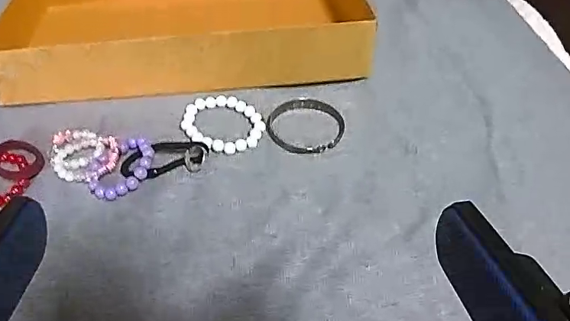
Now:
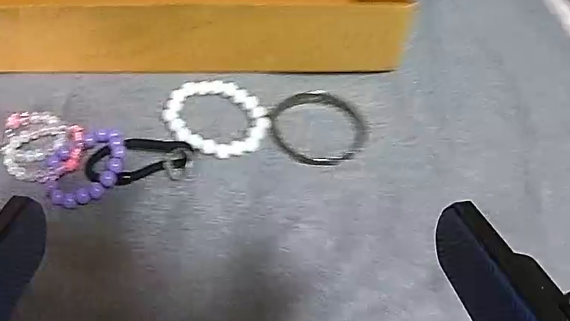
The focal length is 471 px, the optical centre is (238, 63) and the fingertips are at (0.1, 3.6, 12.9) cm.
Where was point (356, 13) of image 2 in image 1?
[332, 32]
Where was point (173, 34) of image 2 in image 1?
[182, 62]
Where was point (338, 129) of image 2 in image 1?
[323, 126]
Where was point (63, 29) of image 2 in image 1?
[92, 64]
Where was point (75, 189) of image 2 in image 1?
[114, 185]
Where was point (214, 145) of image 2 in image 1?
[222, 144]
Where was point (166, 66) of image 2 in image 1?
[179, 88]
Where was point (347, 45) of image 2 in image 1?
[327, 59]
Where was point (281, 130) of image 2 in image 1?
[276, 130]
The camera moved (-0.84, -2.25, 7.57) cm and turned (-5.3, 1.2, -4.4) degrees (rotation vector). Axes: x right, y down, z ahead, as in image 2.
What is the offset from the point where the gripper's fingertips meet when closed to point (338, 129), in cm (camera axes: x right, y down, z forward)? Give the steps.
Same point in image 1: (323, 126)
Lens distortion: small
Without the rotation = (323, 126) rotated by (5.3, -1.2, 4.4) degrees = (309, 88)
Disparity in y = 88 − 129 = -41 px
Pixels from centre = 88 − 63 = 25 px
Depth = (focal length × move down − pixels from centre × move ahead) / disparity = (471 × (-2.25) − 25 × 7.57) / (-41) = (-1059.75 − 189.25) / (-41) = -1249 / (-41) = 30.5 cm
Right of the camera ≈ 6.6 cm
Down from the camera ≈ 4.4 cm
From the fingertips = (right, down, depth) − fingertips = (6.6, 4.4, 30.5) − (0.1, 3.6, 12.9) = (6.5, 0.8, 17.6) cm
Between the fingers? no
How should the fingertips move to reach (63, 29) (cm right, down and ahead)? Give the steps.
Same point in image 1: (92, 64)
Lens distortion: small
Without the rotation = (92, 64) rotated by (5.3, -1.2, 4.4) degrees = (82, 8)
Disparity in y = 8 − 29 = -21 px
Pixels from centre = 8 − 63 = -55 px
Depth = (focal length × move down − pixels from centre × move ahead) / disparity = (471 × (-2.25) − (-55) × 7.57) / (-21) = (-1059.75 − (-416.35)) / (-21) = -643.4 / (-21) = 30.6 cm
Right of the camera ≈ -12.0 cm
Down from the camera ≈ -2.3 cm
From the fingertips = (right, down, depth) − fingertips = (-12.0, -2.3, 30.6) − (0.1, 3.6, 12.9) = (-12.1, -5.9, 17.7) cm
Between the fingers? no
